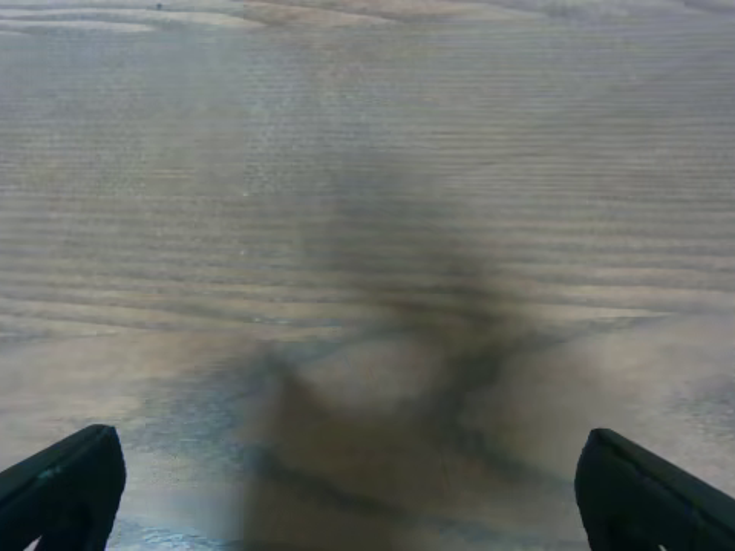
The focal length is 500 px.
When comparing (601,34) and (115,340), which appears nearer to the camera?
(115,340)

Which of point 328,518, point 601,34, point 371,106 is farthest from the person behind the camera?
point 601,34

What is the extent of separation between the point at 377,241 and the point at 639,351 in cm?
11.1

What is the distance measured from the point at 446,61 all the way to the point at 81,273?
20.5 centimetres

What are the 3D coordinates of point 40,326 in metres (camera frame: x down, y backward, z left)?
(0.021, -0.194, 0.132)

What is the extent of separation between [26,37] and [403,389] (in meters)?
0.283

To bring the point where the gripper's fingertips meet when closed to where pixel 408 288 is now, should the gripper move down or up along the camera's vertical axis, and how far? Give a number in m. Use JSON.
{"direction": "up", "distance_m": 0.029}

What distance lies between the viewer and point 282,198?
223 millimetres

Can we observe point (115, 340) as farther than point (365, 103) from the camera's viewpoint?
No

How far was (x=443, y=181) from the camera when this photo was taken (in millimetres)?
228

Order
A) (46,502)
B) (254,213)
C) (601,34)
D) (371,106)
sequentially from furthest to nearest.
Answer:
(601,34)
(371,106)
(254,213)
(46,502)

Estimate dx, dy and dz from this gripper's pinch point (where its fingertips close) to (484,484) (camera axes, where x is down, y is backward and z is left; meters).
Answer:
(0.038, -0.077, -0.045)

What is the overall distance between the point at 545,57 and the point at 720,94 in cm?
8.6

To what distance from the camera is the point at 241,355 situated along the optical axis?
0.190 meters

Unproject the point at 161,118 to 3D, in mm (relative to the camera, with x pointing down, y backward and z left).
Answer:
(-78, -243, 103)

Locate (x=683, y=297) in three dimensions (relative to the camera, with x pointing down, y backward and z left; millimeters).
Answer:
(9, -204, -127)

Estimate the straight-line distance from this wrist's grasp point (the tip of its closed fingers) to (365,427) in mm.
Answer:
87

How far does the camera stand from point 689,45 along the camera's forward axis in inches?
10.58

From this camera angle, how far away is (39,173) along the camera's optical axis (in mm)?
227

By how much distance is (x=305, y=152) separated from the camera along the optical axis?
0.234 m

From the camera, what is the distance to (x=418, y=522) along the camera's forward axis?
0.166m

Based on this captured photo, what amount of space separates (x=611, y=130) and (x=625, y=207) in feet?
0.144

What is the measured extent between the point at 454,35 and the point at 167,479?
0.832 feet

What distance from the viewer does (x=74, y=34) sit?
0.884 ft

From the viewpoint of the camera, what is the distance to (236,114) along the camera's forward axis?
9.62 inches

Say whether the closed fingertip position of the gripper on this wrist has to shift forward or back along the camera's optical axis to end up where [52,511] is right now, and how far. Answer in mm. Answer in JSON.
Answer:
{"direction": "back", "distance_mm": 22}

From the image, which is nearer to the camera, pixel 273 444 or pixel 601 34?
pixel 273 444
